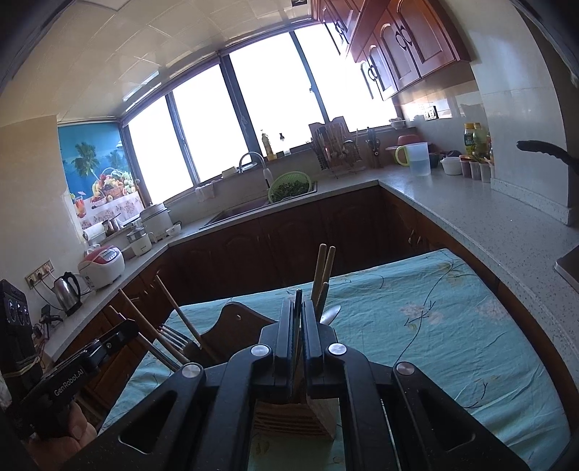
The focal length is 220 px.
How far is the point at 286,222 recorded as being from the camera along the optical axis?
116.3 cm

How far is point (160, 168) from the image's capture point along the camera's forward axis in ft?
5.724

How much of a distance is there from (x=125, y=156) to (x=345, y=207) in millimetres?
2134

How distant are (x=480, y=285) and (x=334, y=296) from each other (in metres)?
0.283

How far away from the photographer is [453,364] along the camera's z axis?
200mm

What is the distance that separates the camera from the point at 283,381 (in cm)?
6.7

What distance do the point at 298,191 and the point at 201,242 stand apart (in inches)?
26.22

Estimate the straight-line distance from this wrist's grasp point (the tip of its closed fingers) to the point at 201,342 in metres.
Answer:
0.148

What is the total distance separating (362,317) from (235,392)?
0.328 meters

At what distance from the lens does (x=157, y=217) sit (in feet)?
4.815

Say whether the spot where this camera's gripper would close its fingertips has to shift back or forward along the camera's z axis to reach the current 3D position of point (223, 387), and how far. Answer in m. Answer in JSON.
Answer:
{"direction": "back", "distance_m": 0.072}

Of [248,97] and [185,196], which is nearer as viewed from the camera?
[248,97]

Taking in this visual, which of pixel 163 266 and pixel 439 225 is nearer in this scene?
pixel 439 225

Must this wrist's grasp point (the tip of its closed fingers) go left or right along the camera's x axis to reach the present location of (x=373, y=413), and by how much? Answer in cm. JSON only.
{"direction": "right", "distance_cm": 2.1}

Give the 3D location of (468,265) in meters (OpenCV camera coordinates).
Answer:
(0.364, 0.035, 0.357)

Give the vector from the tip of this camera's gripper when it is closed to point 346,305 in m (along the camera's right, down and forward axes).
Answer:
(0.095, 0.067, 0.257)

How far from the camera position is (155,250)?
4.130 ft

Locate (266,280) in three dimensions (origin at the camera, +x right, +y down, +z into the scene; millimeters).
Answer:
(-164, 196, 1323)

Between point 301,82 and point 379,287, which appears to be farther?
point 301,82

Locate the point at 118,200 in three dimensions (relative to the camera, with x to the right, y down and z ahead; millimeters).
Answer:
(-1577, -428, 1521)

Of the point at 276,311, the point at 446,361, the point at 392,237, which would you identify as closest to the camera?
the point at 446,361

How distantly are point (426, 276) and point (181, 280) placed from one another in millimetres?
1433

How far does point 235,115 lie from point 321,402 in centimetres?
189.3

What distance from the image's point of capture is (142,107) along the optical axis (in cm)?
145.6

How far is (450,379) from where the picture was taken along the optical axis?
18.5 cm

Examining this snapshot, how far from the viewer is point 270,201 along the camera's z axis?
4.355ft

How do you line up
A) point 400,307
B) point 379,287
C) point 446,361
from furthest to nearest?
point 379,287, point 400,307, point 446,361
